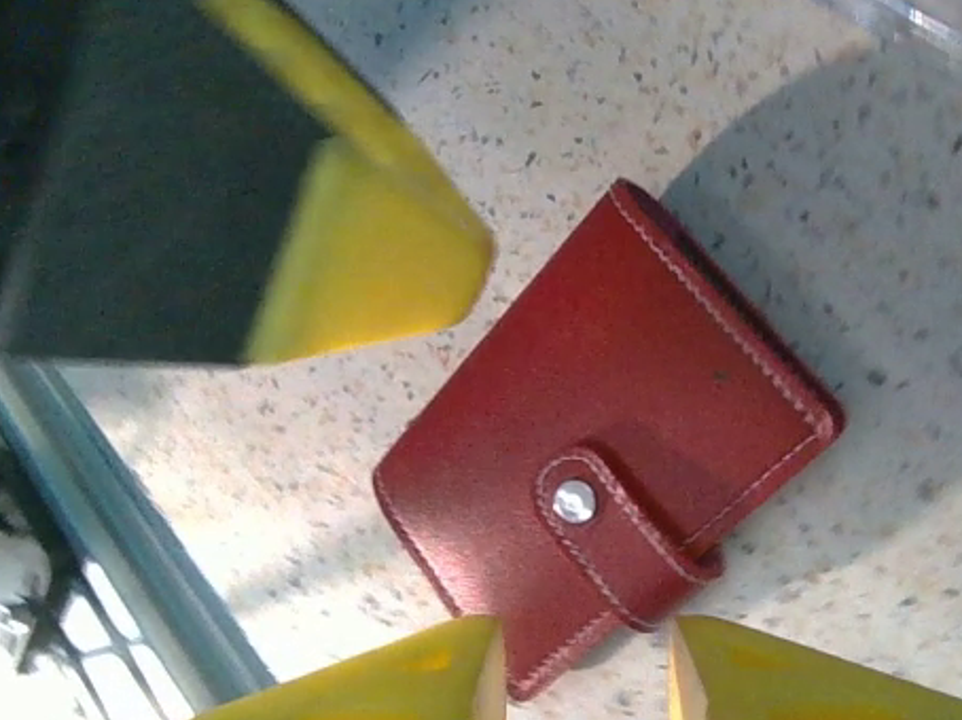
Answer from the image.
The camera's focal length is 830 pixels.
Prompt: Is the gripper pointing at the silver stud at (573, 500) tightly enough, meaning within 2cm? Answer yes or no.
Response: No

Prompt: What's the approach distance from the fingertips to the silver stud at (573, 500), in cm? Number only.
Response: 7.9

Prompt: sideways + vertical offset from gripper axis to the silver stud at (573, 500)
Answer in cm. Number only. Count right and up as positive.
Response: (-0.2, -3.7)

